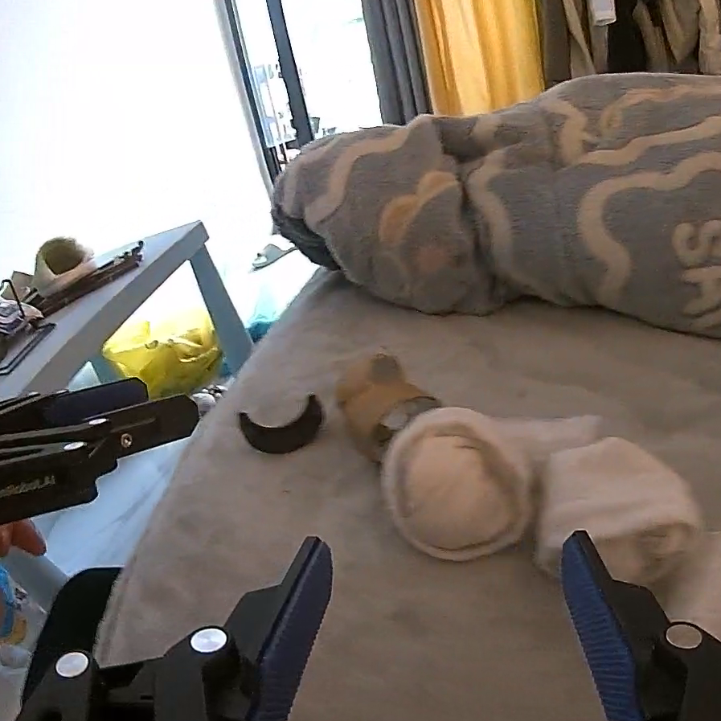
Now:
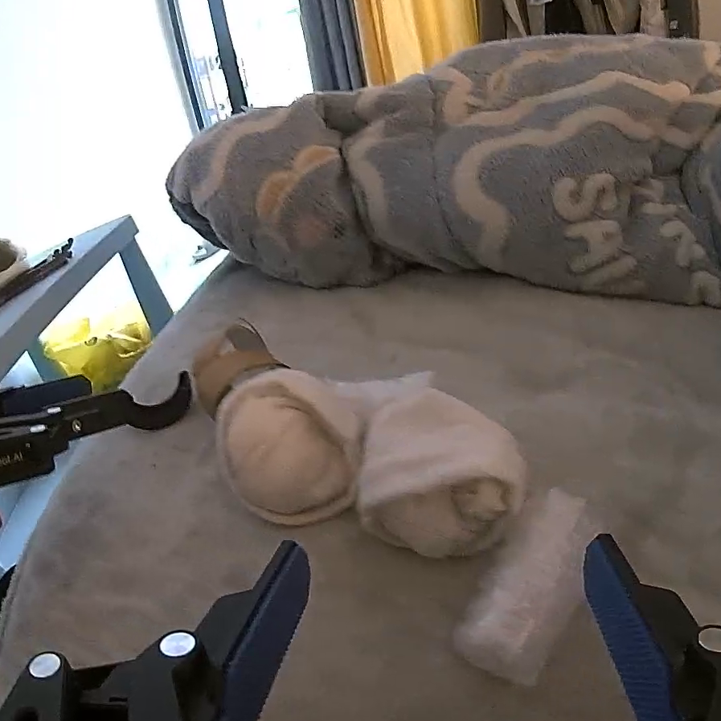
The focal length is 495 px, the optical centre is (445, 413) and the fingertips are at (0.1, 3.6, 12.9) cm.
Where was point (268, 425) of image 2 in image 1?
[450, 465]
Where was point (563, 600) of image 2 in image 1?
out of view
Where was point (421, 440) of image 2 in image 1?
[613, 486]
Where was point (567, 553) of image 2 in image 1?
out of view
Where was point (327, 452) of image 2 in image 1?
[498, 490]
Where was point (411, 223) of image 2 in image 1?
[535, 258]
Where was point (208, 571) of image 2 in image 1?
[374, 609]
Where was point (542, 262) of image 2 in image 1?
[658, 303]
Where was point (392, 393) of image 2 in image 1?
[559, 434]
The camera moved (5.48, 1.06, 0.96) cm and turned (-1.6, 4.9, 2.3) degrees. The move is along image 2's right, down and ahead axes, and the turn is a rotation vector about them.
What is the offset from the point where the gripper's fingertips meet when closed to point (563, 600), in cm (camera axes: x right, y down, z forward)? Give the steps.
Same point in image 1: out of view, so can't triangulate
Depth by eye ≈ 14.1 cm
Right of the camera ≈ 3.6 cm
Down from the camera ≈ 5.7 cm
From the fingertips = (right, down, depth) − fingertips = (3.6, 5.7, 14.1) − (0.1, 3.6, 12.9) = (3.5, 2.1, 1.2) cm
Would closing now pinch that exact spot? no
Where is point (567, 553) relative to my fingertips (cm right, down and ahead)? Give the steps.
Same point in image 1: out of view, so can't triangulate
Depth by eye ≈ 14.7 cm
Right of the camera ≈ 3.8 cm
Down from the camera ≈ 4.4 cm
From the fingertips = (right, down, depth) − fingertips = (3.8, 4.4, 14.7) − (0.1, 3.6, 12.9) = (3.7, 0.8, 1.8) cm
Would closing now pinch that exact spot? no
